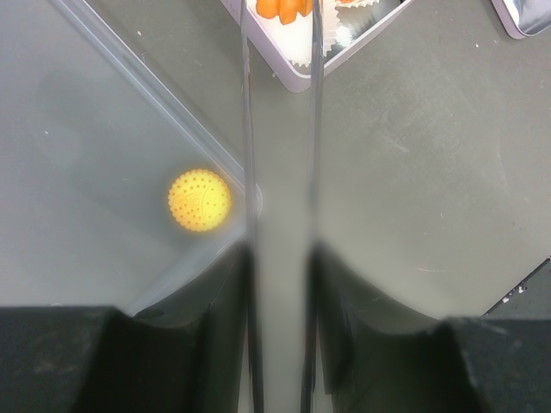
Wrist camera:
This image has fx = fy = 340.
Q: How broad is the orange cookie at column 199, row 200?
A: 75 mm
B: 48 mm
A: B
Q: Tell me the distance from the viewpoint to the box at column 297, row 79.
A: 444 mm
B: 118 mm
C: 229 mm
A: C
